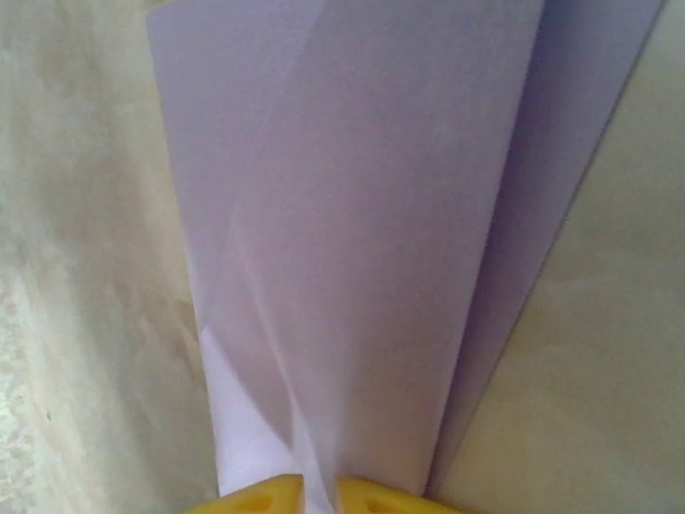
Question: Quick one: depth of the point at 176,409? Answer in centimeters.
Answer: approx. 14.0 cm

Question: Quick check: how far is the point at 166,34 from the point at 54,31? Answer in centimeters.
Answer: approx. 6.9 cm

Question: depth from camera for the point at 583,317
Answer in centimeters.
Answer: approx. 6.3 cm

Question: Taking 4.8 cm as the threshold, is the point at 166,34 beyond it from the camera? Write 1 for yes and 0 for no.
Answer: 1

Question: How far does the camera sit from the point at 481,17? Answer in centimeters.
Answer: approx. 6.5 cm

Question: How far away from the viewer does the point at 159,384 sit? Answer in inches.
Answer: approx. 5.7 in

